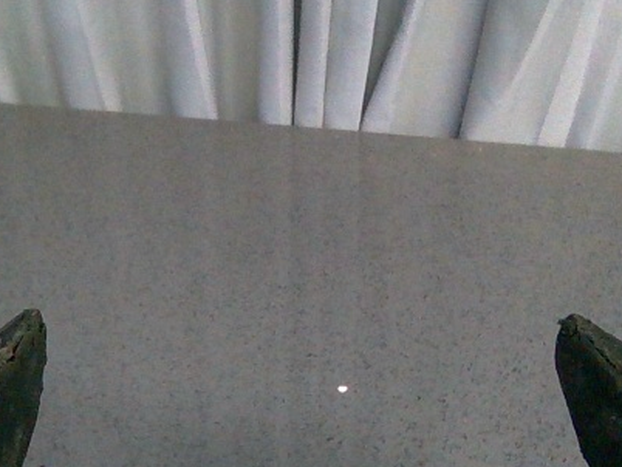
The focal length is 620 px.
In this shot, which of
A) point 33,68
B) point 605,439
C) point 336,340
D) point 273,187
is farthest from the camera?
point 33,68

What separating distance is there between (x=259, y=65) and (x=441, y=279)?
1.021 ft

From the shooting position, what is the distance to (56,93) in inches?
28.22

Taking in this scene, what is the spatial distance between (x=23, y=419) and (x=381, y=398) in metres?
0.322

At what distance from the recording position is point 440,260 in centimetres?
50.1

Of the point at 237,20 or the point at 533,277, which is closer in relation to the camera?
the point at 533,277

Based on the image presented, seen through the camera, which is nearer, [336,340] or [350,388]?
[350,388]

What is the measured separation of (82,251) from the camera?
0.497 metres

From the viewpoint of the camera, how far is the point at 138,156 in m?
0.631

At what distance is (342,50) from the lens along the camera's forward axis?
603mm

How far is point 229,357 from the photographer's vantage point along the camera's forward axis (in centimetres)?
41.2

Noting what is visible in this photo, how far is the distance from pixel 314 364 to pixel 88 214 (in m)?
0.262

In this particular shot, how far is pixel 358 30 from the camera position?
0.583 metres

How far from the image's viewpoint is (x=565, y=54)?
0.562 metres

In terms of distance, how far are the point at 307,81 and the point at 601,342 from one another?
0.570 metres

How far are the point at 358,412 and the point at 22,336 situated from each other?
1.037 feet

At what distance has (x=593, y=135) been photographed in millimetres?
630

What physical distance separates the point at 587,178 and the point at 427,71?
18.1 centimetres

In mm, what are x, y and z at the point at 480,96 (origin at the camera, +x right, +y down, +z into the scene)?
(164, -134, 612)

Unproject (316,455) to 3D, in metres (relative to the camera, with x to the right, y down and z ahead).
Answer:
(0.002, 0.125, 0.357)

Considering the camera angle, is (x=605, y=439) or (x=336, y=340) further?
(x=336, y=340)

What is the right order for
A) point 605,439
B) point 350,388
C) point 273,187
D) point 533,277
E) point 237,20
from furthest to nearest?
point 237,20 > point 273,187 > point 533,277 > point 350,388 > point 605,439

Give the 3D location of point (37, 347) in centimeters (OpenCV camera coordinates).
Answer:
(-4.3, 1.8, 9.3)
